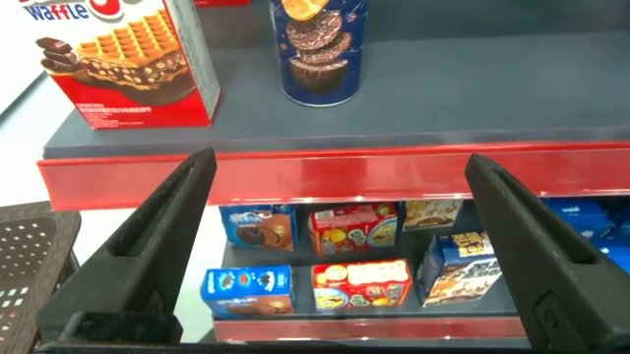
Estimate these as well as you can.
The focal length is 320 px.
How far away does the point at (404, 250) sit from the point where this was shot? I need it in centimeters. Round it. Its depth is about 58 centimeters.
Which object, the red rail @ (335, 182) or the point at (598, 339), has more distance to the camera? I'd go with the red rail @ (335, 182).
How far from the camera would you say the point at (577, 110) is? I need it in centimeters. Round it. Around 24 centimeters.
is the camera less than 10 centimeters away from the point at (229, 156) no
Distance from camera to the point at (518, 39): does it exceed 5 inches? yes
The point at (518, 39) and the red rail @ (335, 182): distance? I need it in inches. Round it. They're about 9 inches apart.
